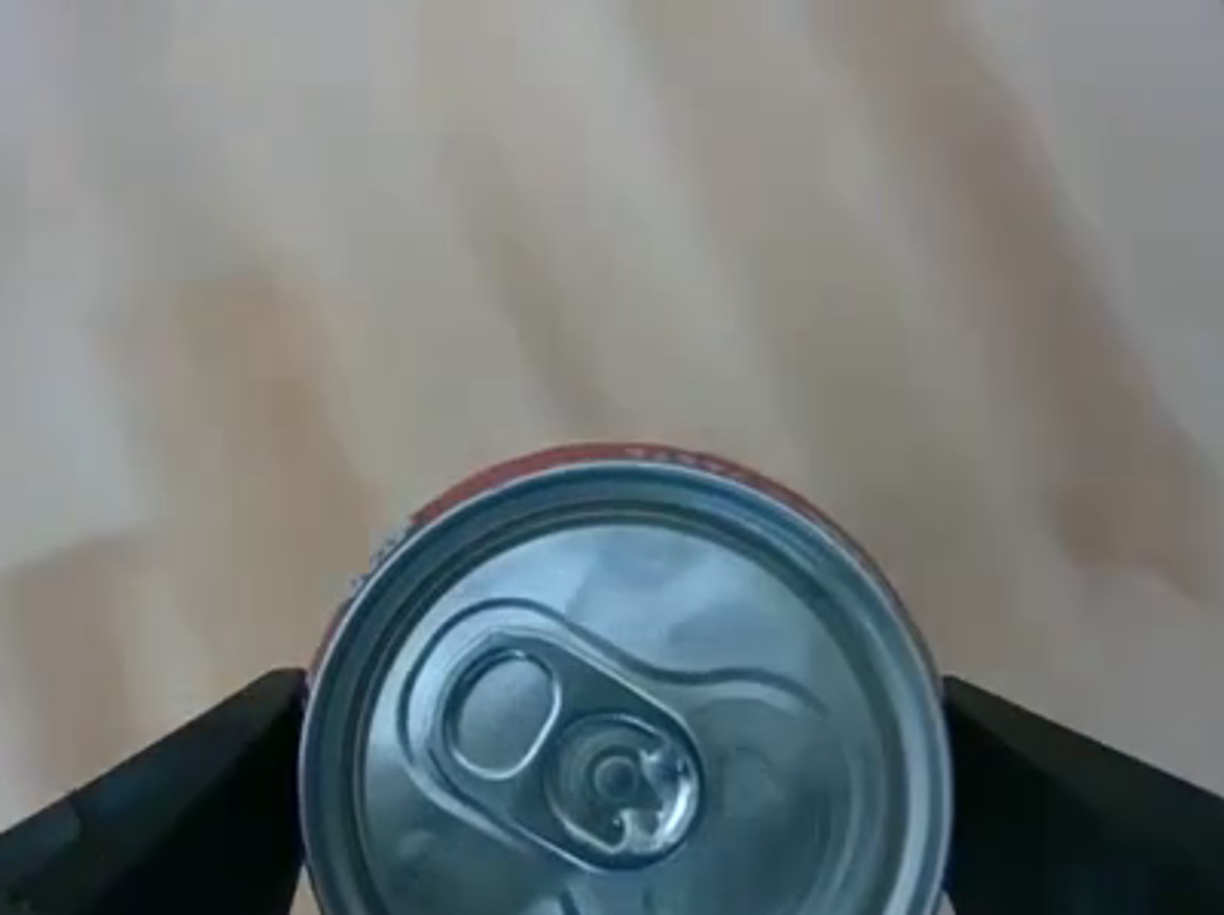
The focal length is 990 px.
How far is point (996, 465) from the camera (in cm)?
21.3
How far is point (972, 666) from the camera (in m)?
0.208
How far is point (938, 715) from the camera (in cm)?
8.0
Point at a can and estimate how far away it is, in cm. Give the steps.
Location: (627, 748)
Opposite edges: (300, 764), (947, 764)
Apparent size = 947 - 300 = 647 px
Real size ≈ 5.4 cm
Distance from the camera = focal length * real size / apparent size = 990 * 5.4 / 647 = 8.3 cm
